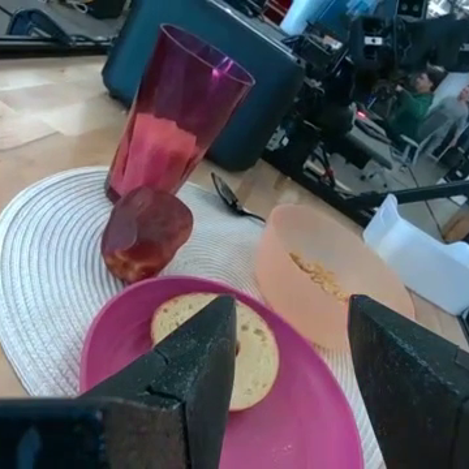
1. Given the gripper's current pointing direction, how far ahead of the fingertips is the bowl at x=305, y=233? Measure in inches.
approximately 15.0 in
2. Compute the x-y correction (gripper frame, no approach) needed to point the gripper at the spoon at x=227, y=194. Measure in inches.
1.9 in to the left / 3.0 in down
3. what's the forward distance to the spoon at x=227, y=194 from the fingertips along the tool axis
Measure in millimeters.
approximately 425 mm
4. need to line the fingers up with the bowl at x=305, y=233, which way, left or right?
right
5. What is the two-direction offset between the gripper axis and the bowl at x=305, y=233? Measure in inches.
1.9 in to the right / 4.4 in down
